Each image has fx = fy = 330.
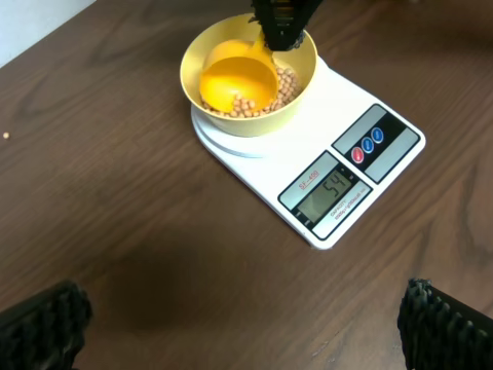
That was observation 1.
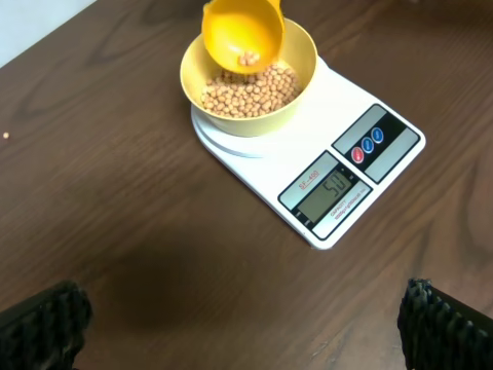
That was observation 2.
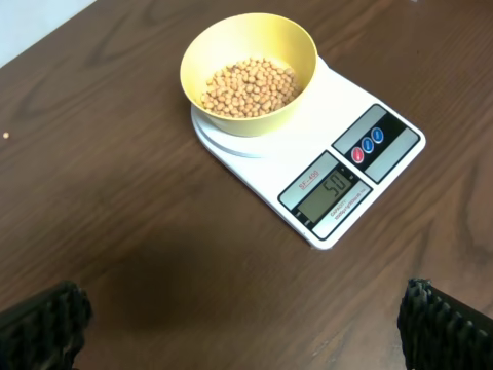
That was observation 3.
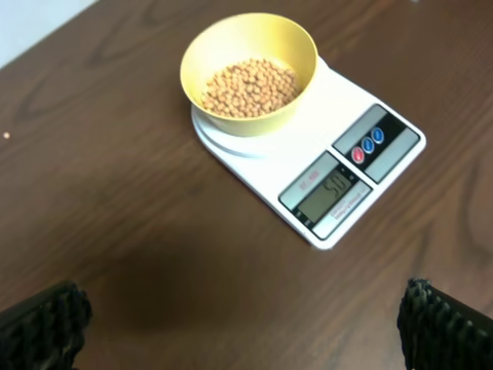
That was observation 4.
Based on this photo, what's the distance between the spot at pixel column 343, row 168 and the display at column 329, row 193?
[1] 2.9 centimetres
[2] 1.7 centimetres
1
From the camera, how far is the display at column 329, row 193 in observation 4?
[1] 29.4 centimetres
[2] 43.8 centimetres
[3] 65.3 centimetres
1
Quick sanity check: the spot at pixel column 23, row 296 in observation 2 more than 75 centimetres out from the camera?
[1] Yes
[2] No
2
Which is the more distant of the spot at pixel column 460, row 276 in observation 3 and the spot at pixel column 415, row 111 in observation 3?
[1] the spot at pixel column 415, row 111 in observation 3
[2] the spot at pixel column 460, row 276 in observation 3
1
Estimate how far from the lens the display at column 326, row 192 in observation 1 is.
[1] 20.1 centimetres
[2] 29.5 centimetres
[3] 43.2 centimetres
2
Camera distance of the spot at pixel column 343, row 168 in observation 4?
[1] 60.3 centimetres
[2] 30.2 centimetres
2
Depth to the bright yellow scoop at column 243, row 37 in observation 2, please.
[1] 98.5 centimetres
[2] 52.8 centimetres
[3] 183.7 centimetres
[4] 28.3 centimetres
4
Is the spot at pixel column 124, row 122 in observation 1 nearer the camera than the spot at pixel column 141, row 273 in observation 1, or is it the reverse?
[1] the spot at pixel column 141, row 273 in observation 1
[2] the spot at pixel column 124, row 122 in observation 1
1
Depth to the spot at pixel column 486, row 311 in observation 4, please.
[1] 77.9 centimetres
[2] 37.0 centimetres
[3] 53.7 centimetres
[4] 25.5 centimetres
4
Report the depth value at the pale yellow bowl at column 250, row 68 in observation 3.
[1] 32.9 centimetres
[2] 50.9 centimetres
1
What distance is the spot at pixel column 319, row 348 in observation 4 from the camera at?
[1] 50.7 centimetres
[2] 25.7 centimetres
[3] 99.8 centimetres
2
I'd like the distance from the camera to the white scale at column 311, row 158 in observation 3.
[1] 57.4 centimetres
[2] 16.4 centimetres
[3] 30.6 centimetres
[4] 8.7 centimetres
3
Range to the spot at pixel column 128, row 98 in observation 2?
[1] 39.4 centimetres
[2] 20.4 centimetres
1
